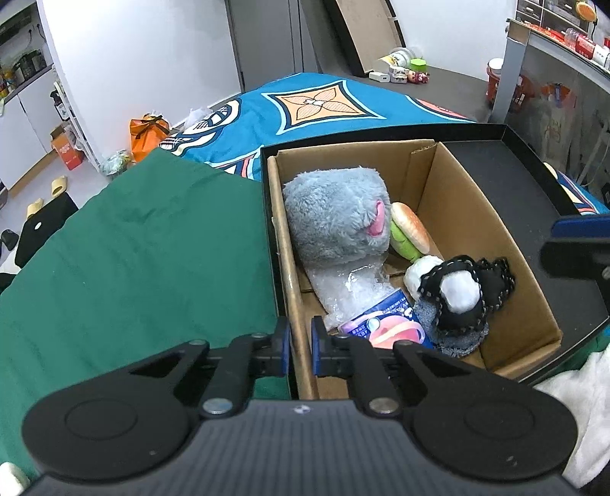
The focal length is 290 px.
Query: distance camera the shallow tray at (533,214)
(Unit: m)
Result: Approximately 0.281 m
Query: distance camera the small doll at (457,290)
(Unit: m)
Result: Approximately 0.167 m
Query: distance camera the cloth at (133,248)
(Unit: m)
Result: Approximately 0.315 m
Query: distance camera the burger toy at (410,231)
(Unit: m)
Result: Approximately 0.211 m
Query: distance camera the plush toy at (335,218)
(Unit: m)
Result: Approximately 0.180 m
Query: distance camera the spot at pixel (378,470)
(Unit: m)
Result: Approximately 0.039 m
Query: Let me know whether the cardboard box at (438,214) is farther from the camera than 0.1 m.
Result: Yes
